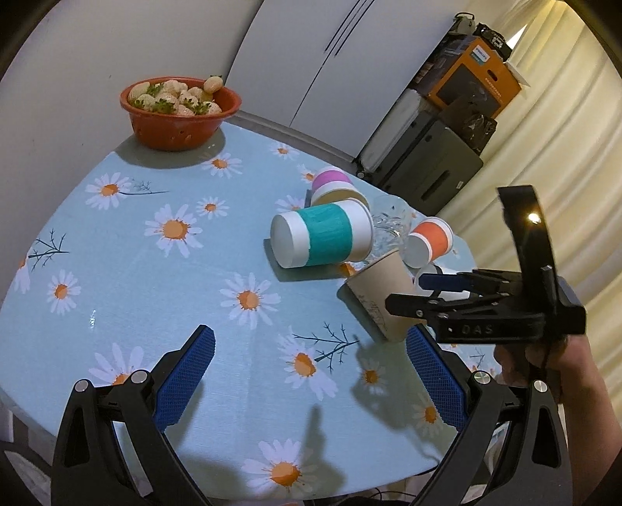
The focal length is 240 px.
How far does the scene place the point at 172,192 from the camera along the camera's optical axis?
233 millimetres

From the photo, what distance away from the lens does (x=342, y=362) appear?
0.703ft

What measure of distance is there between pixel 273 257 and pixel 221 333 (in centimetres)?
10.0

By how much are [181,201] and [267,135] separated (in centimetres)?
127.0

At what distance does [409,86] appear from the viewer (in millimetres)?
1117

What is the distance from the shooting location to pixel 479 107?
88.3 cm

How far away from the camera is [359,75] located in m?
1.083

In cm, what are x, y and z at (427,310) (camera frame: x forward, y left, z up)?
(16.3, -8.7, -3.7)

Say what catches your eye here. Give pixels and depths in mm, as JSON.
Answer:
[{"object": "suitcase", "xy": [435, 164], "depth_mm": 1004}]

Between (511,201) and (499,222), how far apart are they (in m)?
1.079

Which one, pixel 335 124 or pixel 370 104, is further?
pixel 335 124

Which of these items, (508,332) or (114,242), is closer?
(508,332)

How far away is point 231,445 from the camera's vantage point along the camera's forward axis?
0.129 m

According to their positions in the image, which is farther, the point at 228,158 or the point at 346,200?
the point at 228,158

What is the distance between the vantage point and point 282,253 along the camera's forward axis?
0.755 ft

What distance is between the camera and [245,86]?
1.138 metres

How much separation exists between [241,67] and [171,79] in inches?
45.51

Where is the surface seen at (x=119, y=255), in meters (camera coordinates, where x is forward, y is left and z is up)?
(0.165, 0.174, 0.005)
